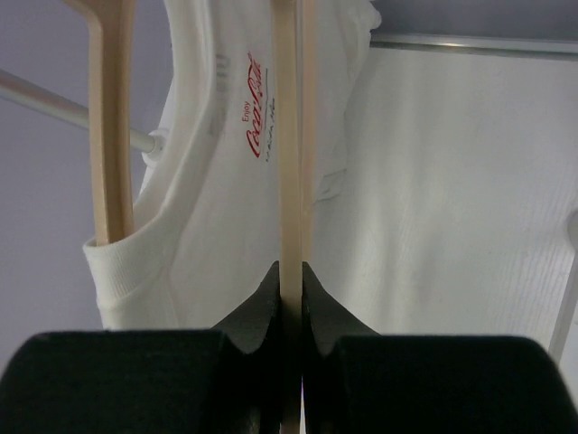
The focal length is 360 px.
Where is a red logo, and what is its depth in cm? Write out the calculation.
Position in the image: (254, 76)
Edges: (251, 146), (255, 59)
Apparent size = sqrt((255 - 251)^2 + (146 - 59)^2) = 87 px
Actual size ≈ 5.5 cm
Distance = focal length * actual size / apparent size = 360 * 5.5 / 87 = 22.8 cm
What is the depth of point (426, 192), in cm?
38.7
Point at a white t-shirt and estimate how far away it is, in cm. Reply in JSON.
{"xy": [201, 249], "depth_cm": 20.3}
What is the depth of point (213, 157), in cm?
20.9
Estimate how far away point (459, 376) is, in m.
0.032
